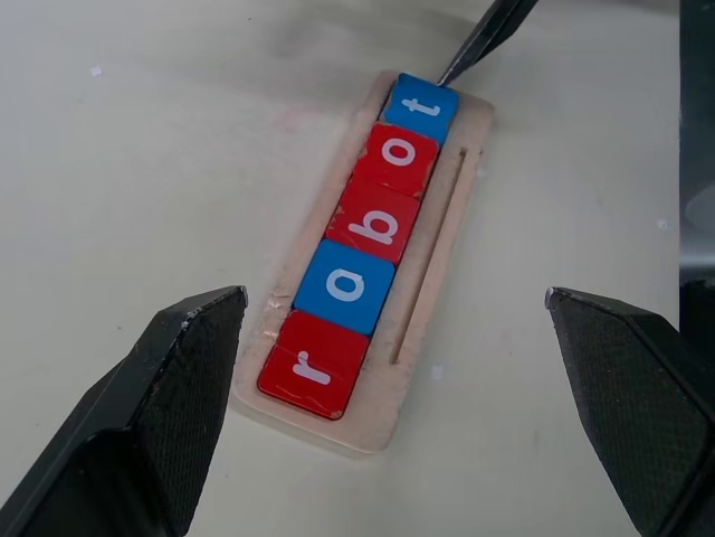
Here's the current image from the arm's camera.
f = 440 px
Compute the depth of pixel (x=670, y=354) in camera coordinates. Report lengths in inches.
about 2.6 in
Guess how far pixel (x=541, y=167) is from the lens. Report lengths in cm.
about 20.3 cm
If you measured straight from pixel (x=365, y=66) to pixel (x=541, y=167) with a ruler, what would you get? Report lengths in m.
about 0.099 m
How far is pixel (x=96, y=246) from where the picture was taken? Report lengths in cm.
about 17.4 cm
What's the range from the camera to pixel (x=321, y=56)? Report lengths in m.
about 0.221 m
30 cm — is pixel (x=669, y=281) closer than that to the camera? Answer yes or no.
yes
